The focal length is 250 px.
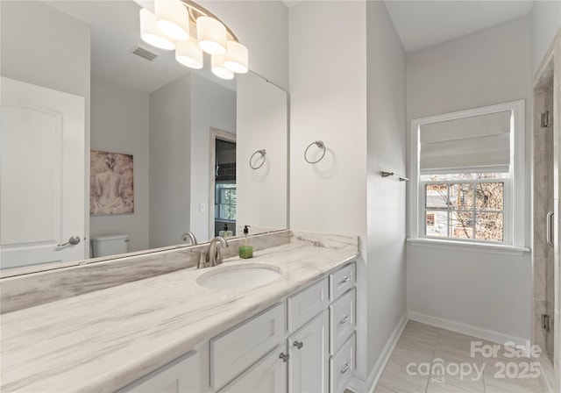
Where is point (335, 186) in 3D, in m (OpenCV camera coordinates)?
(0.39, -0.07, 1.82)

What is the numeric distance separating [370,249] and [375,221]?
22 cm

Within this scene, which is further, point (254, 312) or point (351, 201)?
point (351, 201)

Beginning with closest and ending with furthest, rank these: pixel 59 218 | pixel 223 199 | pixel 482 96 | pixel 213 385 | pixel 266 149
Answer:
pixel 213 385 < pixel 59 218 < pixel 223 199 < pixel 266 149 < pixel 482 96

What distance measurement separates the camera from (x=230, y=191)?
162 cm

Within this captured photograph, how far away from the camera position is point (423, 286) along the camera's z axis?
2645mm

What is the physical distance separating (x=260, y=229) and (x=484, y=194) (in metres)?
2.20

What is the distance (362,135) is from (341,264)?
0.86 metres

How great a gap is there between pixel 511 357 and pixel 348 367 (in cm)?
156

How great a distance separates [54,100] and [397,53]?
8.84ft

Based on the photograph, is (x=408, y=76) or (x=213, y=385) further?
(x=408, y=76)

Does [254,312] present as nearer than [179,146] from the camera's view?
Yes

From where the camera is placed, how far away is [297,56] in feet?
6.81

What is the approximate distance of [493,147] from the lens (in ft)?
7.77

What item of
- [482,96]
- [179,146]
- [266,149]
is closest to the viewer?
[179,146]

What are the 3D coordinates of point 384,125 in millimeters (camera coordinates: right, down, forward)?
(836, -568, 2047)

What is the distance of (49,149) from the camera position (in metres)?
0.88

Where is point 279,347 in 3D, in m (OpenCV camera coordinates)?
(-0.01, 0.60, 1.01)

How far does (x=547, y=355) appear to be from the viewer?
1.87m

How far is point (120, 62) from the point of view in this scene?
1.08m

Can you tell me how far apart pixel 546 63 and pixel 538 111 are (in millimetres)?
512

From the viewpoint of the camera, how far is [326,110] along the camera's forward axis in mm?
1883

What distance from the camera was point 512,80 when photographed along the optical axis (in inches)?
88.7
